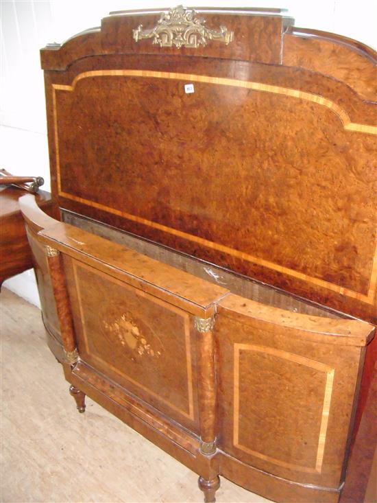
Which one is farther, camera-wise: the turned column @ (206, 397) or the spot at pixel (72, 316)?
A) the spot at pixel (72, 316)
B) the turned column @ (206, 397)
A) the spot at pixel (72, 316)
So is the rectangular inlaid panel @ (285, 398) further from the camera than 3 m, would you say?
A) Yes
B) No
B) No
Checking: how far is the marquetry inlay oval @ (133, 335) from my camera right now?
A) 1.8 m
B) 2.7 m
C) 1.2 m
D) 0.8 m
B) 2.7 m
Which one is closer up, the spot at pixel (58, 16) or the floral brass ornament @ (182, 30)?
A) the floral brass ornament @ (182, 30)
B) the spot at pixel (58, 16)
A) the floral brass ornament @ (182, 30)
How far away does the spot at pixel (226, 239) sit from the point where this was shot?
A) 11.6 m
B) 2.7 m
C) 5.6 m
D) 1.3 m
B) 2.7 m
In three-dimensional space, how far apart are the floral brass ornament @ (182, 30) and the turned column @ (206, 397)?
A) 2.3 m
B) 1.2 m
B) 1.2 m
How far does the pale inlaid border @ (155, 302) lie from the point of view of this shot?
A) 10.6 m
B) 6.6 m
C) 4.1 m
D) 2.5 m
D) 2.5 m
